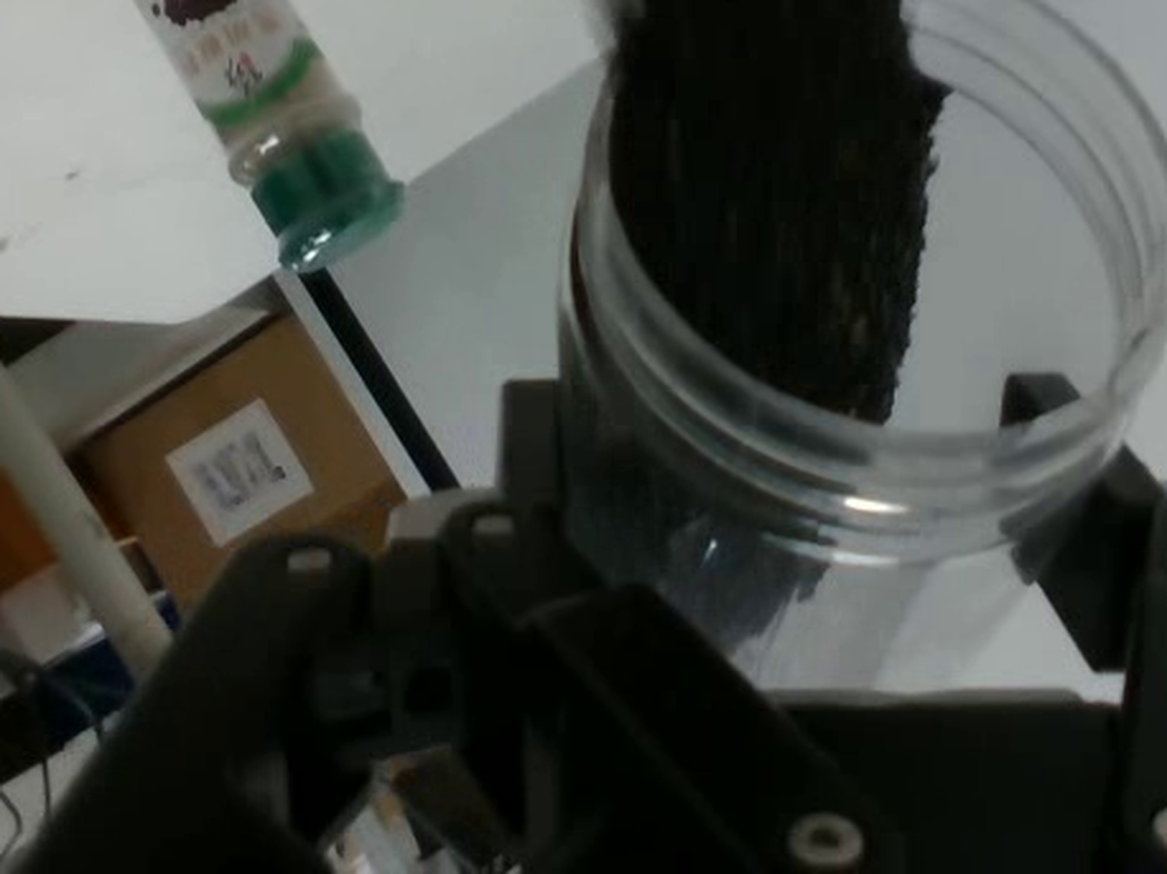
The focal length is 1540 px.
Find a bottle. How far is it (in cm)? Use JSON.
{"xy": [256, 72], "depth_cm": 38.4}
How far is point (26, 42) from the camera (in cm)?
42.9
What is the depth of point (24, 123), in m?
0.476
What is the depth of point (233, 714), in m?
0.115
